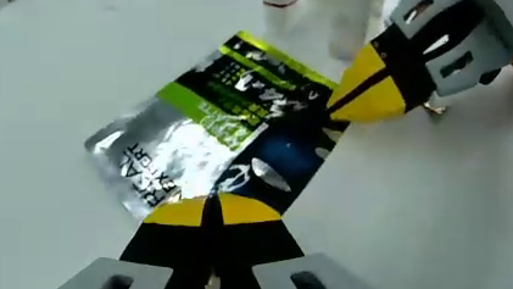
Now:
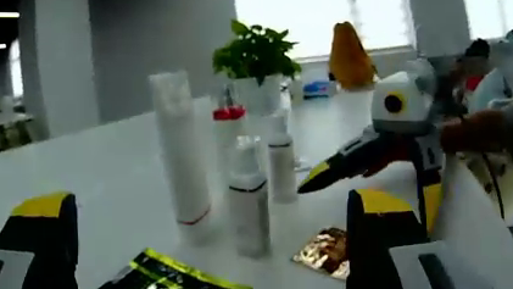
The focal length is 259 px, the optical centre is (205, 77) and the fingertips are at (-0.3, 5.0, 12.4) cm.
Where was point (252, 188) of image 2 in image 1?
out of view
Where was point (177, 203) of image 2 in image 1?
out of view
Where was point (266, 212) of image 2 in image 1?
[368, 7]
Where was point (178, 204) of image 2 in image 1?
out of view
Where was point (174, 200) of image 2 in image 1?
out of view
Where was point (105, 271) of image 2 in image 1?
[184, 62]
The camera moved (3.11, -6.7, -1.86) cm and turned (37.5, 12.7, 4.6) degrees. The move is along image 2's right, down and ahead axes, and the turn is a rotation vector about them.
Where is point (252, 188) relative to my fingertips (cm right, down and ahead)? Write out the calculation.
In image 1: out of view, so can't triangulate
Depth by eye ~ 20.3 cm
Right of the camera ~ 4.0 cm
Down from the camera ~ 9.4 cm
From the fingertips = (right, down, depth) - fingertips = (4.0, 9.4, 20.3) - (-0.3, 5.0, 12.4) = (4.3, 4.4, 7.9) cm
Would closing now pinch that exact spot? no
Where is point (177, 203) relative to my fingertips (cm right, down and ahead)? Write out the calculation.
In image 1: out of view, so can't triangulate
Depth by eye ~ 23.7 cm
Right of the camera ~ -2.8 cm
Down from the camera ~ 12.6 cm
From the fingertips = (right, down, depth) - fingertips = (-2.8, 12.6, 23.7) - (-0.3, 5.0, 12.4) = (-2.5, 7.6, 11.3) cm
Would closing now pinch that exact spot? no
